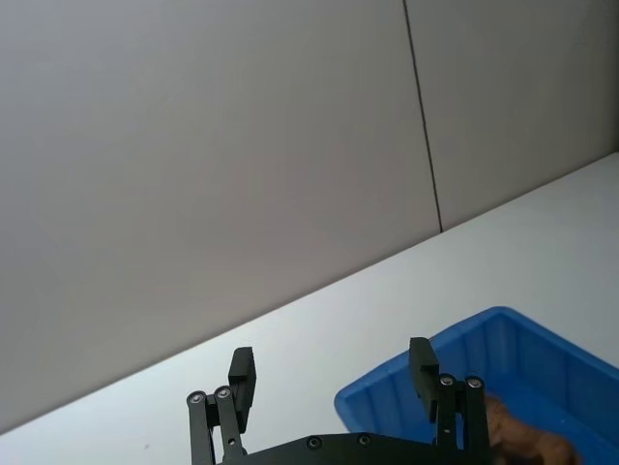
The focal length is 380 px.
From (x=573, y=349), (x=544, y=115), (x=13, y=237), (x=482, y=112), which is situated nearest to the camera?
(x=573, y=349)

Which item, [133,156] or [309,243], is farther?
[309,243]

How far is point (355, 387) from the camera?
0.293 meters

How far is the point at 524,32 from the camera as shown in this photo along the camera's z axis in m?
0.615

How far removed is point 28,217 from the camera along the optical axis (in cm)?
42.1

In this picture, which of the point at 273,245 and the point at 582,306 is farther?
the point at 273,245

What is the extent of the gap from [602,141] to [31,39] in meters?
0.945

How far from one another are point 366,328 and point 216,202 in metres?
0.250

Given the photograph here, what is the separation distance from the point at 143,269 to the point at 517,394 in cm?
43.3

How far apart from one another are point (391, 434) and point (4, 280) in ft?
1.455

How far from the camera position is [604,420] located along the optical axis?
0.885 feet

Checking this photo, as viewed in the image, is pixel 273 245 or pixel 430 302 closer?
pixel 430 302

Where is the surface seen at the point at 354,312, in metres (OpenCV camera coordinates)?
(0.057, 0.114, 0.506)

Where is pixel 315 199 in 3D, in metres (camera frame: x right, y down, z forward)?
(0.007, -0.040, 0.552)

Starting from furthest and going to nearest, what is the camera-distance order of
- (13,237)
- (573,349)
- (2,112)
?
(13,237)
(2,112)
(573,349)

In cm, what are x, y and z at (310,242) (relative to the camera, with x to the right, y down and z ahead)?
(0.0, 2.4, 56.6)

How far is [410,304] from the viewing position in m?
0.492

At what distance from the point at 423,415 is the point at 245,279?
300 mm

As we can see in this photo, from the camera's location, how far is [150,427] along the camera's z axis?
41.2cm

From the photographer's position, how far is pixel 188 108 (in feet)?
1.501

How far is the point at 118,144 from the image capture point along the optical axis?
43.8cm

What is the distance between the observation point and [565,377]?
0.289 meters

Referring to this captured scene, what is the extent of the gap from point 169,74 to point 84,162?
5.52 inches
